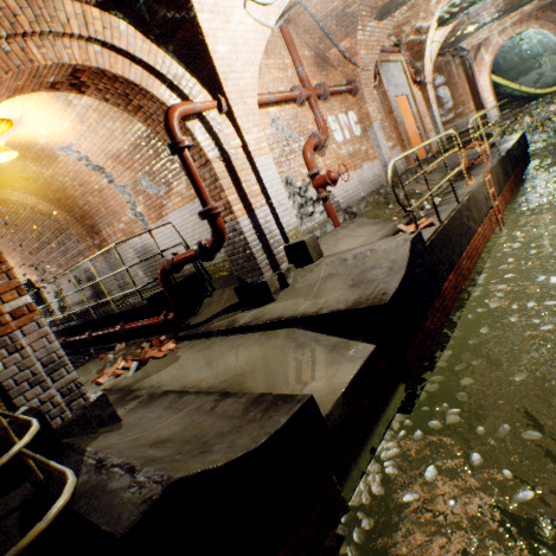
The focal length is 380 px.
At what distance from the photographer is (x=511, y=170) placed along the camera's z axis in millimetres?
11317

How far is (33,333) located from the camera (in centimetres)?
389

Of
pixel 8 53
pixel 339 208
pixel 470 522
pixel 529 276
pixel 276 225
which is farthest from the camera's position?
pixel 529 276

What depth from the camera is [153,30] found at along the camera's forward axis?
5.38 metres

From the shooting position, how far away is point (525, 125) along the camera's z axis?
19.1 m

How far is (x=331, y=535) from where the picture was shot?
3.15m

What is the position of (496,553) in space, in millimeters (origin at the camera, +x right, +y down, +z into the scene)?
(3099, 3909, 5299)

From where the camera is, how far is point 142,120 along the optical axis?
599 cm

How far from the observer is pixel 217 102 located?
19.8ft

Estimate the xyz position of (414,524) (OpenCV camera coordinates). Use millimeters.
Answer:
(1621, 2933, 4449)

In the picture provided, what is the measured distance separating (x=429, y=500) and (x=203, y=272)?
598 centimetres

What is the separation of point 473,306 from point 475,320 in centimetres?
26

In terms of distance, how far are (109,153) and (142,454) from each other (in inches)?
270

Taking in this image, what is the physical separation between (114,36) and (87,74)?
61cm

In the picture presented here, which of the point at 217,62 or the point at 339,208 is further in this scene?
the point at 339,208

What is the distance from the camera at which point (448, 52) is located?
16978mm

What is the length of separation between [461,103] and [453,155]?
10.1 m

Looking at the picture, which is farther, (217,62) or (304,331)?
(217,62)

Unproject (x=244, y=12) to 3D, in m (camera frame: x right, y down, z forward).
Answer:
(-0.50, -3.97, 5.75)

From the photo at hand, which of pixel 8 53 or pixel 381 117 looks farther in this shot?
pixel 381 117

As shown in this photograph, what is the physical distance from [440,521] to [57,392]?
493 centimetres

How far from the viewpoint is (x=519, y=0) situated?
47.7 feet

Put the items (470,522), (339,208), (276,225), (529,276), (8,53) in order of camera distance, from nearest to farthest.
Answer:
(8,53) < (470,522) < (276,225) < (339,208) < (529,276)
